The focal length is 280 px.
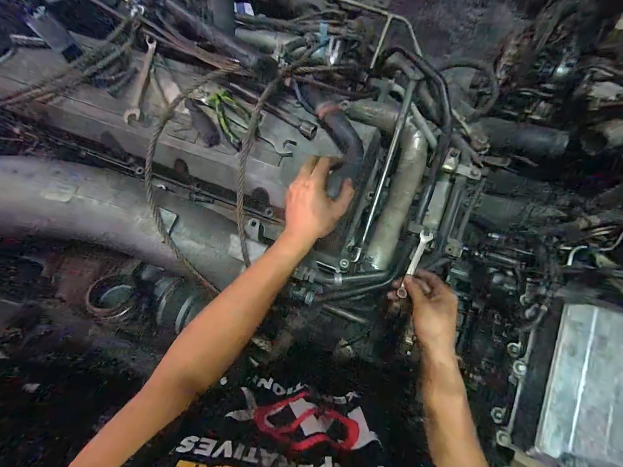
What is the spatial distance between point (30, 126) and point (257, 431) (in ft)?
2.421

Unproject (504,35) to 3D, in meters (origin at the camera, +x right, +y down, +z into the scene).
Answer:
(0.809, -0.833, 1.164)

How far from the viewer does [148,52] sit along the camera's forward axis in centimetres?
55.3

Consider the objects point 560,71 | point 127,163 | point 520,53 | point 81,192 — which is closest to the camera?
point 81,192

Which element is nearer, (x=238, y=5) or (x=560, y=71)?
(x=238, y=5)

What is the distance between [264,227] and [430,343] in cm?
35.4

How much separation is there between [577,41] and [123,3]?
1.346m

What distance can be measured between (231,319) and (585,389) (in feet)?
1.808

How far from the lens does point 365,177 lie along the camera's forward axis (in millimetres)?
539

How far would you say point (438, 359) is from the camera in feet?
1.241

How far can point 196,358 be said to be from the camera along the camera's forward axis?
335mm

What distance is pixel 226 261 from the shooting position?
18.57 inches

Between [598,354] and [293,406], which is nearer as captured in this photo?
[293,406]

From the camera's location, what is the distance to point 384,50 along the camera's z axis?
587mm

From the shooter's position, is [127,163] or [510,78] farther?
[510,78]

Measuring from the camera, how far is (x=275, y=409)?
321 mm

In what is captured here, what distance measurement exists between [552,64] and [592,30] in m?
0.127

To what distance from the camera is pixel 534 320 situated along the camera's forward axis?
52.8 cm

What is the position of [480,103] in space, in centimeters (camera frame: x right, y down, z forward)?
(79.9, -61.7, 131.5)

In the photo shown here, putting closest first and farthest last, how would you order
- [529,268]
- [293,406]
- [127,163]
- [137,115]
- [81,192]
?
[293,406]
[81,192]
[137,115]
[127,163]
[529,268]

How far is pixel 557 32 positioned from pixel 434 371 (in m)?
1.295

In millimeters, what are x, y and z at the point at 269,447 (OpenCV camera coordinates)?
(-37, 189, 246)

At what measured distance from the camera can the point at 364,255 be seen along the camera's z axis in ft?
1.744
